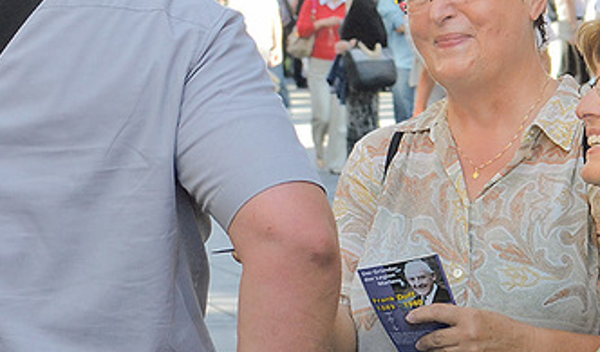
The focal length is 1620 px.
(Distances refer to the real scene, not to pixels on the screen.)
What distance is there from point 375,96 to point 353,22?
0.71m

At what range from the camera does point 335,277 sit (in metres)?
2.20

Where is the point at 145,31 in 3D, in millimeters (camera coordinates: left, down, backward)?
(208, -195, -2182)

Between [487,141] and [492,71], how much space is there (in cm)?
14

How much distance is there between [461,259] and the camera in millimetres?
3099

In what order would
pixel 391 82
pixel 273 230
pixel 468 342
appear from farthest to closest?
pixel 391 82 > pixel 468 342 > pixel 273 230

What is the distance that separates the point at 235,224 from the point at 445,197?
110 centimetres

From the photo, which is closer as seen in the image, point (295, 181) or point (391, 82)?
point (295, 181)

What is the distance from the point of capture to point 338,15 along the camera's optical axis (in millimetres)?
15818

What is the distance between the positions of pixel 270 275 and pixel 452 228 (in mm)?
1044

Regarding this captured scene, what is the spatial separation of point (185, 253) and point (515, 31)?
121 cm

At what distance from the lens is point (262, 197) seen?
6.99 feet

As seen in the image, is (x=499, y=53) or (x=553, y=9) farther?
(x=553, y=9)

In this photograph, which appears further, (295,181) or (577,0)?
(577,0)

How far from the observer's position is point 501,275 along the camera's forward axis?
3050mm

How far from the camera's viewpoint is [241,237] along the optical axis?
2148 millimetres

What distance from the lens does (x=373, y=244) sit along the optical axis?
10.6ft

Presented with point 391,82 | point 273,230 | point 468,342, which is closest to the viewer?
point 273,230

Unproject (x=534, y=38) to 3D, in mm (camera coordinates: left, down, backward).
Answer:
(-479, -281, -3298)

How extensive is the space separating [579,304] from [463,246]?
0.24 metres

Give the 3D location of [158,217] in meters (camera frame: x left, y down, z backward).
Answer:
(0.19, 0.06, -2.18)

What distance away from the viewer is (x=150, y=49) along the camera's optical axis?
218 centimetres

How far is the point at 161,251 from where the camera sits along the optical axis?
220 cm
